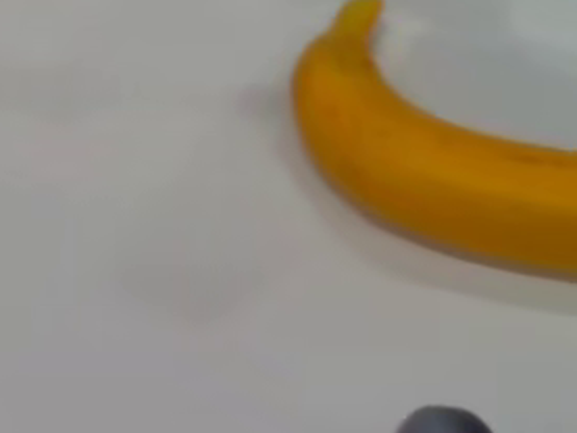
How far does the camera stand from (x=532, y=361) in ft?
1.273

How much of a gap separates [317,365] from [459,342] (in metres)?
0.043

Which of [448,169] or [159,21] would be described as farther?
[159,21]

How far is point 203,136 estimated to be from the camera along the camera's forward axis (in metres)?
0.460

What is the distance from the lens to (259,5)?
0.499 meters

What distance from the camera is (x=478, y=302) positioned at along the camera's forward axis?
15.81 inches

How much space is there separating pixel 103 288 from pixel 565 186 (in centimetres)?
15.2

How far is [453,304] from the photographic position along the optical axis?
402 mm

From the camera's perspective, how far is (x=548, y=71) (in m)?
0.463

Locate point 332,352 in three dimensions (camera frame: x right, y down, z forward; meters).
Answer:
(0.013, 0.042, 0.398)

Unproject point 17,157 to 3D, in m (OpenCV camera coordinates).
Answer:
(-0.101, -0.022, 0.468)

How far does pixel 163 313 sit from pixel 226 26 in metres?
0.133

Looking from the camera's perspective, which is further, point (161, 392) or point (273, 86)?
point (273, 86)

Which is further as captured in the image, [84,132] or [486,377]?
[84,132]

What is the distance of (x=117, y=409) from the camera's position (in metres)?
0.396

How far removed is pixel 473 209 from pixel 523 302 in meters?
0.033

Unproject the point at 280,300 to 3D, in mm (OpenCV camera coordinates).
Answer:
(-3, 27, 412)

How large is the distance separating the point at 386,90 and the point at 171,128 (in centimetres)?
8.3

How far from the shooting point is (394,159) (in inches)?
16.01

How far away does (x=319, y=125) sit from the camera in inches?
16.87

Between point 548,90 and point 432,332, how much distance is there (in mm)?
110
